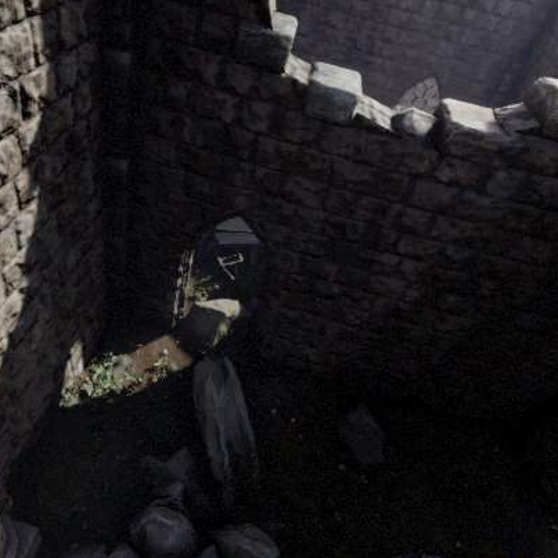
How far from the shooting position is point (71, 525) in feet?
22.4

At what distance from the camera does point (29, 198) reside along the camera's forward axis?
180 inches

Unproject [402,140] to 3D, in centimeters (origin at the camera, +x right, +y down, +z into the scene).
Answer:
(161, -185, 585)

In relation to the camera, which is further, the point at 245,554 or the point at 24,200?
the point at 245,554

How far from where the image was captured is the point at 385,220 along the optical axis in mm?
6807

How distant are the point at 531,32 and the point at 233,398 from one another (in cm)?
1306

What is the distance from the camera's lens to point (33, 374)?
627 cm

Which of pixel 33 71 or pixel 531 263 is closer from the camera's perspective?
pixel 33 71

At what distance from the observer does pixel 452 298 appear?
776cm

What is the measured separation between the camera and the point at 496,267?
7191 millimetres

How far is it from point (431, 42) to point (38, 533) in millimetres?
14889

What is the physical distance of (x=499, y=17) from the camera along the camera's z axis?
41.0ft

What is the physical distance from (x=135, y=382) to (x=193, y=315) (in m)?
1.86

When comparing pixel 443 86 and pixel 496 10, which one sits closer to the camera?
pixel 496 10

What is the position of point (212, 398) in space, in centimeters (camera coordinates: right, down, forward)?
(-122, 206, 812)

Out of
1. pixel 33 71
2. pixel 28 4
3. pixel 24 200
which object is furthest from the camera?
pixel 24 200

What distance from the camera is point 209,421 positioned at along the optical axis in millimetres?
7939

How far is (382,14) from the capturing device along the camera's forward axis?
12.7 metres

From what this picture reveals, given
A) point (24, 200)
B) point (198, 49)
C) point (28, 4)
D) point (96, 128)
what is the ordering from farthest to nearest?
point (96, 128) → point (198, 49) → point (24, 200) → point (28, 4)

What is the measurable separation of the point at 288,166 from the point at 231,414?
15.5ft

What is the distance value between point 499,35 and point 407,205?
988cm

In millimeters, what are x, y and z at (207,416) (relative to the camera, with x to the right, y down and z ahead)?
(-1289, 2314, 7953)

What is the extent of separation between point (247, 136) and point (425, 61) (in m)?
10.1
